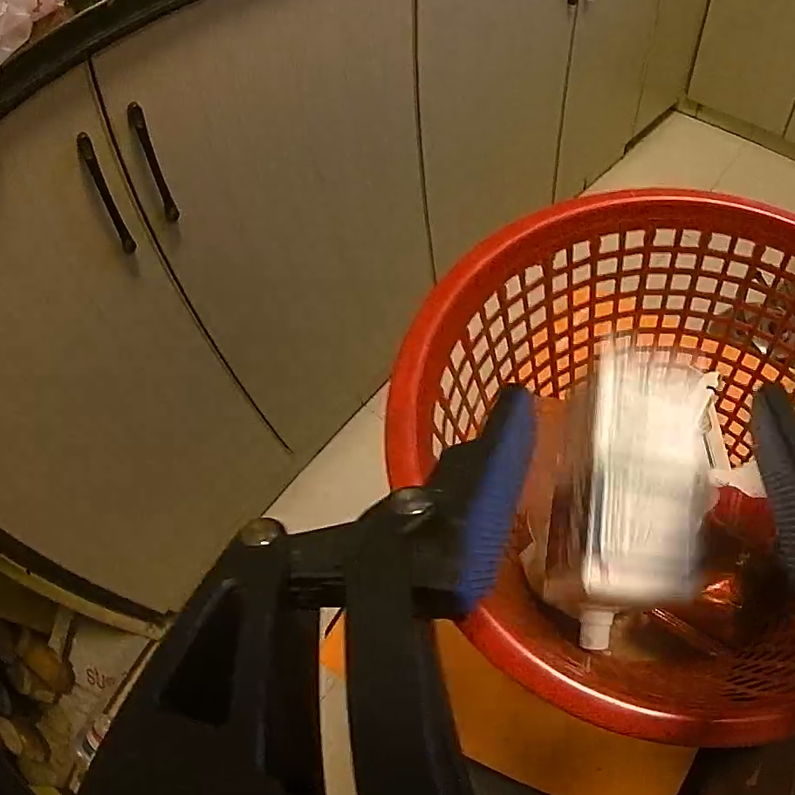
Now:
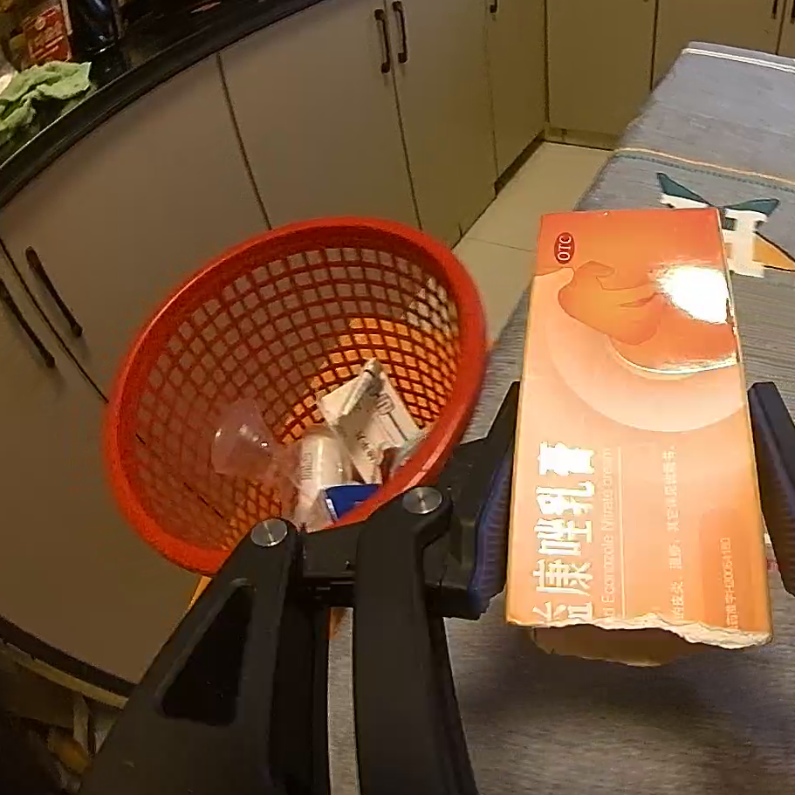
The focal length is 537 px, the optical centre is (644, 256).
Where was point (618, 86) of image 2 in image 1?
[768, 77]
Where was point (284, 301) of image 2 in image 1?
[619, 283]
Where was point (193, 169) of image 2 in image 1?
[356, 55]
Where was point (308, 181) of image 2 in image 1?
[470, 99]
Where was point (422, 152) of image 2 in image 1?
[578, 96]
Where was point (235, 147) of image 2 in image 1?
[408, 42]
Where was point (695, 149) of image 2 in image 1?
out of view
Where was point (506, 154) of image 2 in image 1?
[644, 116]
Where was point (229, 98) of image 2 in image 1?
out of view
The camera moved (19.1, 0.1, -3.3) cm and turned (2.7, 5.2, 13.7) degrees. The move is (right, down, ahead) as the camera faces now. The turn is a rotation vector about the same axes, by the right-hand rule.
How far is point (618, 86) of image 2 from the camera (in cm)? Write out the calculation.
In image 1: (768, 77)
Lens distortion: too large to triangulate
Depth ≈ 164.9 cm
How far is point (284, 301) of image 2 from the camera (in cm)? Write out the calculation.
In image 1: (619, 283)
Lens distortion: too large to triangulate
Depth ≈ 27.3 cm
